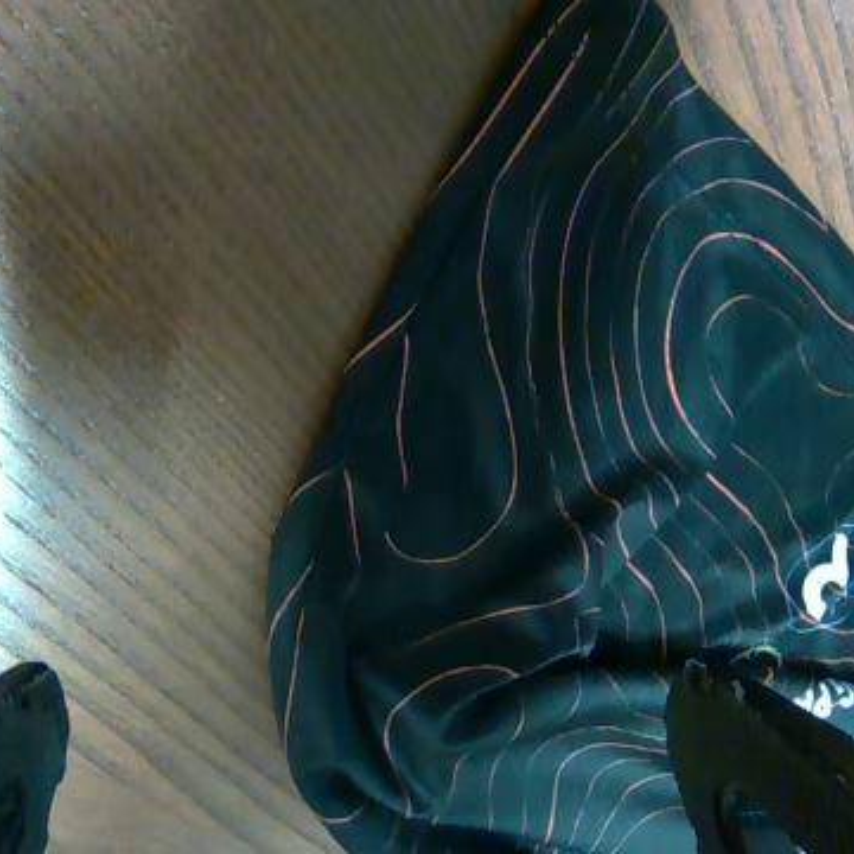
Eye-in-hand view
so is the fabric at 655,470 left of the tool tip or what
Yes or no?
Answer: No.
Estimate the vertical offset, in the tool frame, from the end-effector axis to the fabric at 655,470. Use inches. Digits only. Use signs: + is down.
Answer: 1.3
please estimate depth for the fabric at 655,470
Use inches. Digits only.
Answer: 8.5
